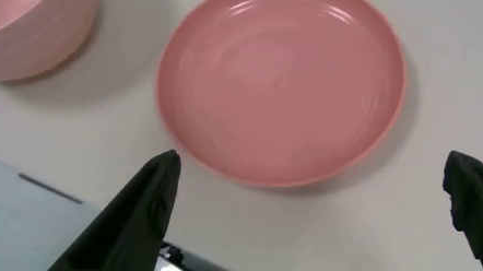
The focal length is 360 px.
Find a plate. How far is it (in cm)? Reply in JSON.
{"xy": [282, 78], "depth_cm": 26.0}
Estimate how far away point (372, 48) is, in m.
0.24
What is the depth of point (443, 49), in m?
0.26
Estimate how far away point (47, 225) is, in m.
1.06
